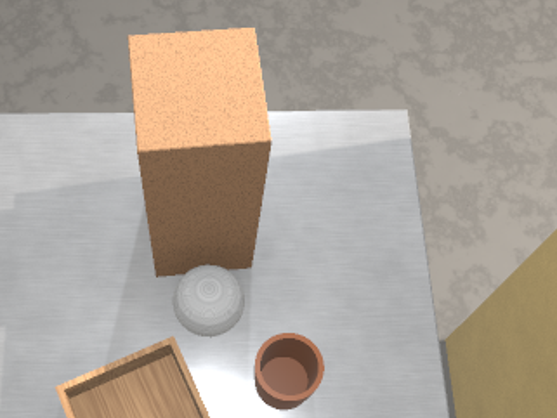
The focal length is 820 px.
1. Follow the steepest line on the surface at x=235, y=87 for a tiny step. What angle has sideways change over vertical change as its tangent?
Approximately 90 deg
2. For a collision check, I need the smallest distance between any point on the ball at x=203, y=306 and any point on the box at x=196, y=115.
Approximately 7 mm
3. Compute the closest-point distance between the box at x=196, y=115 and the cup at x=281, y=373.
Approximately 81 mm
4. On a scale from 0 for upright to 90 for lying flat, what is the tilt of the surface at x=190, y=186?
Approximately 0 deg
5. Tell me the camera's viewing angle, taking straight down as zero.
Approximately 26 deg
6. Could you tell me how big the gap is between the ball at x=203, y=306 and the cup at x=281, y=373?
Approximately 33 mm
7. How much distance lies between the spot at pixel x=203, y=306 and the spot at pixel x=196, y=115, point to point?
Approximately 192 mm
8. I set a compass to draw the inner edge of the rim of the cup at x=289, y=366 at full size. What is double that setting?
Approximately 48 mm
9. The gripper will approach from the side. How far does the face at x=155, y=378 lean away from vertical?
Approximately 90 deg
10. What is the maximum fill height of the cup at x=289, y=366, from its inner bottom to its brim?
Approximately 50 mm
